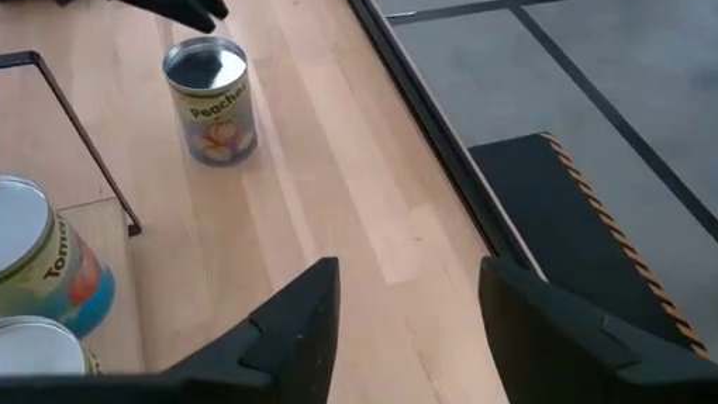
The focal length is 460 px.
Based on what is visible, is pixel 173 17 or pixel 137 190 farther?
pixel 137 190

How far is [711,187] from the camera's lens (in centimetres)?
159.3

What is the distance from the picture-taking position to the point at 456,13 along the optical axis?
81.89 inches

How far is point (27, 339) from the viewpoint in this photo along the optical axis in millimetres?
210

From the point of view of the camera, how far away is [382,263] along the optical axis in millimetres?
402

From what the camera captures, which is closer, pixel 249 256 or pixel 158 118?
pixel 249 256

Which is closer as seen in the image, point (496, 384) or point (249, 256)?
point (496, 384)

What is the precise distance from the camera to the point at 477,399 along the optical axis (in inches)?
13.49

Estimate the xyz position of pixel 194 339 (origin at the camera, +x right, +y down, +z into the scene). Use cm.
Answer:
(-12.5, 10.6, 35.3)

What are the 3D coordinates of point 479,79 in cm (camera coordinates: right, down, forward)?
(48.1, -48.8, 182.8)

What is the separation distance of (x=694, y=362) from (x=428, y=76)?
1838 millimetres

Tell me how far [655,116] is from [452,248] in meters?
1.789

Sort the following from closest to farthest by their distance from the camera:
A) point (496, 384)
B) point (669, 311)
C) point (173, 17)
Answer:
point (496, 384) < point (173, 17) < point (669, 311)

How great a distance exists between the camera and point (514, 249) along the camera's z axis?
15.85 inches

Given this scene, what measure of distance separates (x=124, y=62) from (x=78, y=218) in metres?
0.244

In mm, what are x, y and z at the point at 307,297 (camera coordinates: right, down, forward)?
(-9, 18, 85)

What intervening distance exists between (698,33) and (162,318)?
2.667m

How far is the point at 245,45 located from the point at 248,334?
0.539 metres

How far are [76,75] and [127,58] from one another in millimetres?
55

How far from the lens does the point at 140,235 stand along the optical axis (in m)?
0.400

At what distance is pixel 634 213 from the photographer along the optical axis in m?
1.502

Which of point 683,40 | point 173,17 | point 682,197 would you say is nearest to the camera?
point 173,17

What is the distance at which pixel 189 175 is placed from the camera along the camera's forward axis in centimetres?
44.0
